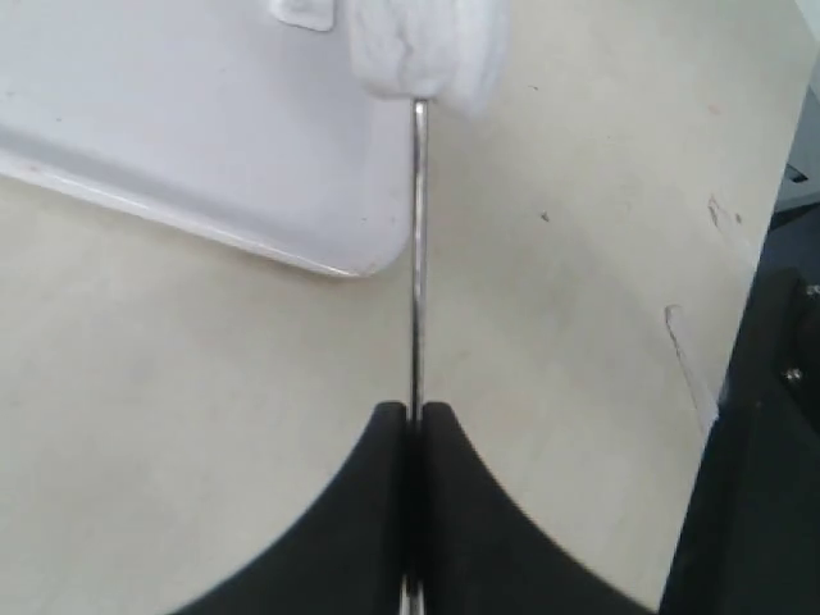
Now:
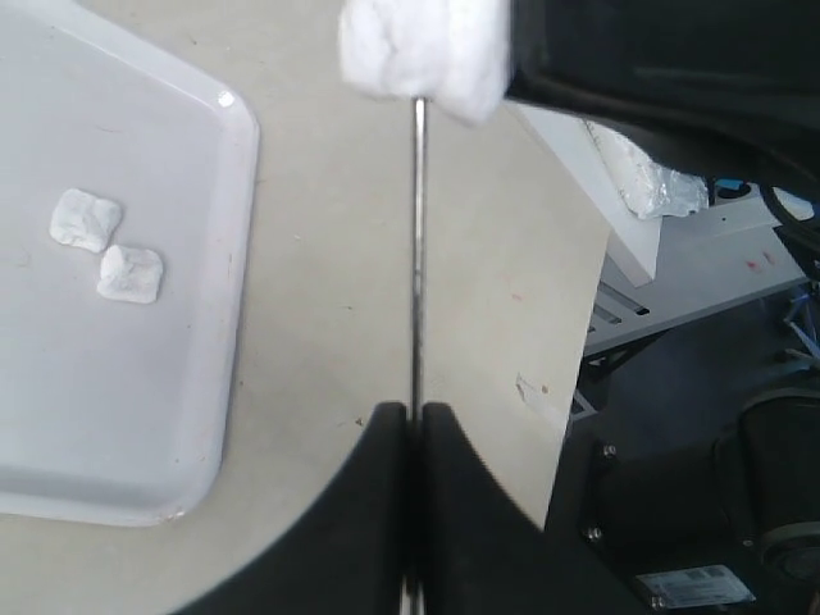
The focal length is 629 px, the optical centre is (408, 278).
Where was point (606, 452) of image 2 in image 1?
[810, 292]
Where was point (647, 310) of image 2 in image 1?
[804, 181]
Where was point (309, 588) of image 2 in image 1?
on the gripper
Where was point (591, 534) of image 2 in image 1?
[790, 375]
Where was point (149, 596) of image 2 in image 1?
[342, 349]
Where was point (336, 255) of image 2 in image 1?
[525, 25]
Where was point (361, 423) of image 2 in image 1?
[548, 218]
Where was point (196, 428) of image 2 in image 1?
[385, 187]
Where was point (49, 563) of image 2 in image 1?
[244, 296]
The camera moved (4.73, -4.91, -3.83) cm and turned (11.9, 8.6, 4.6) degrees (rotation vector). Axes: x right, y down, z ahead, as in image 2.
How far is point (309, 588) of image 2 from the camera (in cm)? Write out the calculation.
In image 1: it moves with the camera, so can't triangulate
Estimated depth: about 6.2 cm
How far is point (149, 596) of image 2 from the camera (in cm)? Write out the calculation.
In image 1: (342, 349)
Lens distortion: small
With the camera's turn undone = (342, 349) rotated by (-11.9, -8.6, -4.6) degrees = (250, 500)
Parallax in x = 250 - 149 = 101 px
Pixels from centre = 250 - 408 = -158 px
Depth = (focal length * move right - pixels from centre * move ahead) / parallax = (629 * 4.73 - (-158) * (-3.83)) / 101 = (2975.17 - 605.14) / 101 = 2370.03 / 101 = 23.5 cm
